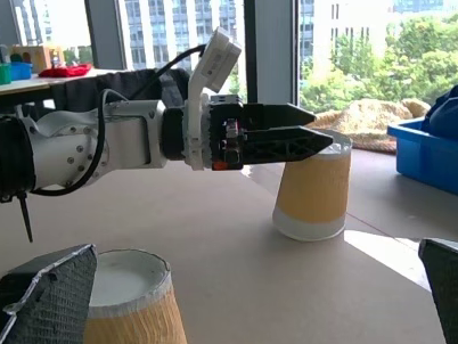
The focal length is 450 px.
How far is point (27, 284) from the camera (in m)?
0.073
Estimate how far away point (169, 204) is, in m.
0.497
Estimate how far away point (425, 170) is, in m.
0.540
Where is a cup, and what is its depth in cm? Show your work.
Position in the image: (310, 206)
Endpoints: (282, 182), (347, 188)
Span in pixels = √((347 - 282)² + (188 - 182)²) = 65 px
Actual span ≈ 5.9 cm
Depth = focal length × actual span / span in pixels = 450 × 5.9 / 65 = 40.8 cm
